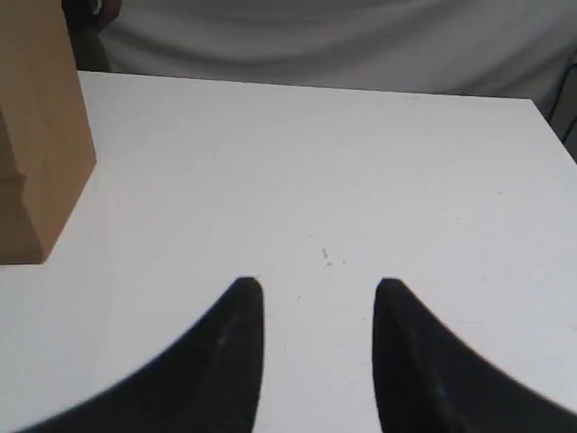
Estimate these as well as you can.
I want to know how far the spot at [455, 198] is from the camera. Answer in a sentence.
The scene depth at the spot at [455, 198] is 19.1 inches.
does the spot at [315, 145] sit closer to the lens than the spot at [256, 249] does
nope
How much farther away does the spot at [274, 373] sit than the spot at [386, 360]? Answer in a sentence.
How much farther the spot at [274, 373] is than the spot at [386, 360] from the camera: 9.0 inches.
Please tell me the depth of the spot at [291, 362] as seen from the camera. Answer in a sentence.
The range from the camera to the spot at [291, 362] is 13.3 inches.
What is the distance between the spot at [256, 249] and the spot at [455, 198], measured point to point? Answer in a sentence.
The distance from the spot at [256, 249] to the spot at [455, 198] is 7.4 inches.
Depth reading at the spot at [172, 172]? Answer in a sentence.
Relative to the camera, the spot at [172, 172] sits at a depth of 19.7 inches.
